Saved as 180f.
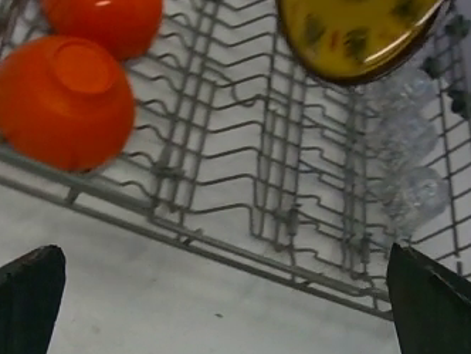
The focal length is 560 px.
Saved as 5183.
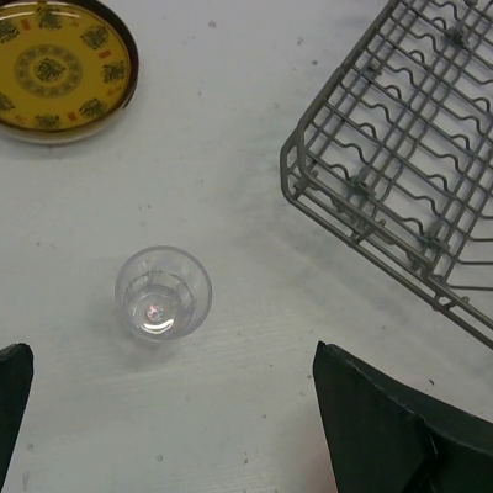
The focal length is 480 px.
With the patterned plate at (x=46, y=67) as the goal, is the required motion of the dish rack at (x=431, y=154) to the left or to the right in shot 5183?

left

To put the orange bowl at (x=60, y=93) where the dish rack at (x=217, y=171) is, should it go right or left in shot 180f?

right

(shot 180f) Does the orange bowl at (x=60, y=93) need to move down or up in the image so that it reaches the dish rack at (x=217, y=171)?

down

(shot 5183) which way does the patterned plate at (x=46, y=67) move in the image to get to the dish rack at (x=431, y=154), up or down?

down

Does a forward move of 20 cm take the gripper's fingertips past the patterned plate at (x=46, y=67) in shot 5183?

No

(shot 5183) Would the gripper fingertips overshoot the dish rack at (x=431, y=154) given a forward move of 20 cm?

No

